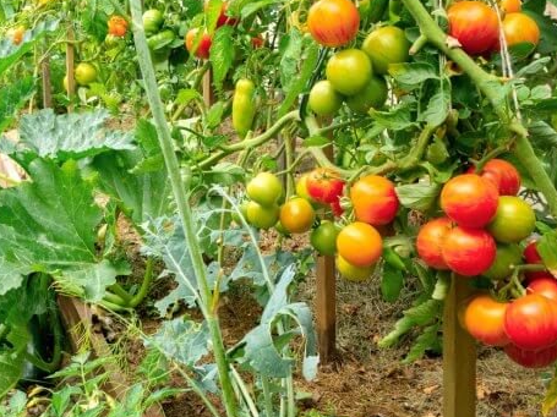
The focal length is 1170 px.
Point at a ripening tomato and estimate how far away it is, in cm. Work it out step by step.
Position in the image: (469, 201)
Endpoints: (441, 192), (495, 208)
Size in the image = √((495 - 441)² + (208 - 192)²) = 56 px
True size ≈ 5.9 cm
Distance from the camera = focal length × true size / size in the image = 1170 × 5.9 / 56 = 123.3 cm
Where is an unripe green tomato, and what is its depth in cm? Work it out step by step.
Position in the image: (242, 107)
Endpoints: (241, 137), (244, 78)
Size in the image = √((244 - 241)² + (137 - 78)²) = 59 px
True size ≈ 9.2 cm
Distance from the camera = focal length × true size / size in the image = 1170 × 9.2 / 59 = 182.4 cm
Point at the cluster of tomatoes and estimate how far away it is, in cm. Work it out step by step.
Position in the image: (495, 257)
Endpoints: (458, 176), (544, 365)
Size in the image = √((544 - 458)² + (365 - 176)²) = 208 px
True size ≈ 22.0 cm
Distance from the camera = focal length × true size / size in the image = 1170 × 22.0 / 208 = 123.8 cm
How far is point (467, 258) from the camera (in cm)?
123.6
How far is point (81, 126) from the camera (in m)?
2.127
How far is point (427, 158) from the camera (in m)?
1.328
